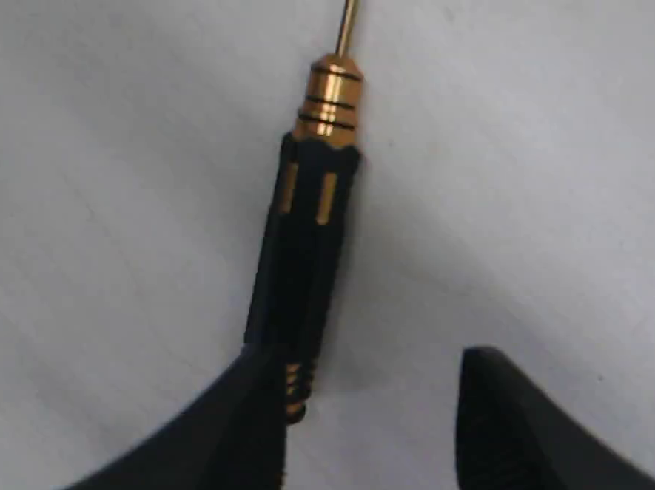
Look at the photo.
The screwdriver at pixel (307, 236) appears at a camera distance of 14.6 cm.
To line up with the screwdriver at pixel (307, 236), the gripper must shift left.
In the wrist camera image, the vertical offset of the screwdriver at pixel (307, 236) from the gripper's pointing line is 1.8 cm up.
